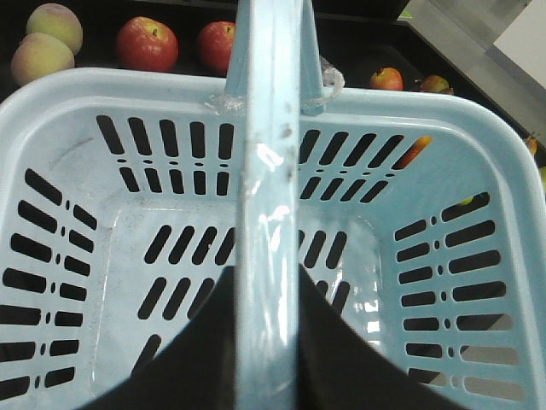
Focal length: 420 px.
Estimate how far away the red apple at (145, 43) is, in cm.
61.6
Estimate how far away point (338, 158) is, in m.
0.267
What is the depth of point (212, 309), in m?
0.086
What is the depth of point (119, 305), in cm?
29.9
